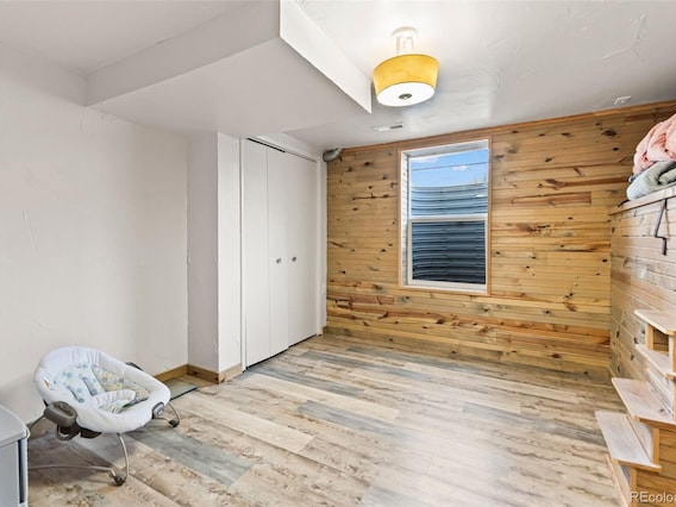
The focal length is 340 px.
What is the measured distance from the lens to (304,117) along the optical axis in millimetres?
2432

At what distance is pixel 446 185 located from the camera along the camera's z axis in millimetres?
3734

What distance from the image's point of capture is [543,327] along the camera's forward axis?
3212 mm

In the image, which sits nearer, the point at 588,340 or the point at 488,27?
the point at 488,27

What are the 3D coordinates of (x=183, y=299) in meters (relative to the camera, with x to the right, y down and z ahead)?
(-1.36, 0.40, 2.92)

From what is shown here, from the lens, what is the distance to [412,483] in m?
1.68

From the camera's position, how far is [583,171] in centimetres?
303

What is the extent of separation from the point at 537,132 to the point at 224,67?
283 centimetres

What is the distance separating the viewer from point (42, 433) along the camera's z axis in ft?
6.57

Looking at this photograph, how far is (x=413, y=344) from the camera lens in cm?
375

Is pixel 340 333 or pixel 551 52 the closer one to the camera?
pixel 551 52

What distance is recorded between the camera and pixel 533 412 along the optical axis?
94.2 inches

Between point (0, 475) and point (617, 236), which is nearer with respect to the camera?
point (0, 475)

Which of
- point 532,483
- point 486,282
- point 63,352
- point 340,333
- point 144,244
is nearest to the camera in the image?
point 532,483

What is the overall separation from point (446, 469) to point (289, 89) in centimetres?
227

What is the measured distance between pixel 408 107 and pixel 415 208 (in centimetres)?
136

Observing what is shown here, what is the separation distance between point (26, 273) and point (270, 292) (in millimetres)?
1904

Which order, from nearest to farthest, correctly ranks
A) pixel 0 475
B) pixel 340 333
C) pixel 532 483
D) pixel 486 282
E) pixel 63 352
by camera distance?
pixel 0 475
pixel 532 483
pixel 63 352
pixel 486 282
pixel 340 333

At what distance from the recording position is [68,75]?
2.13 m

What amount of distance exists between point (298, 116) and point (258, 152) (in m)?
0.94

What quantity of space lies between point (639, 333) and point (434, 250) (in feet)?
6.20

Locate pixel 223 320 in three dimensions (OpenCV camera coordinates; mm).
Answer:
(-983, 572, 2842)

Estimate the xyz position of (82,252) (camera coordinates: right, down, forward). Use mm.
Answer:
(-1736, -4, 2232)
